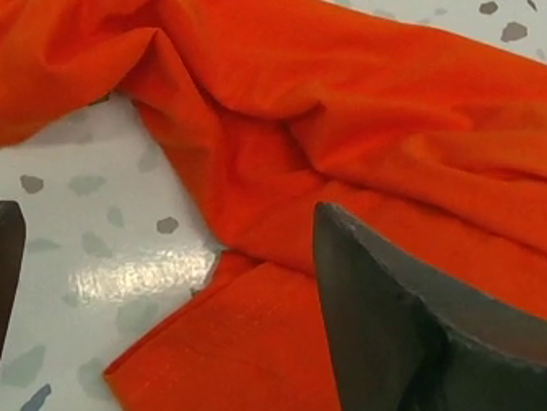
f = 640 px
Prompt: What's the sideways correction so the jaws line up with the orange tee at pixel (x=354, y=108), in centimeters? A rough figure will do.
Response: Maybe 8 cm right.

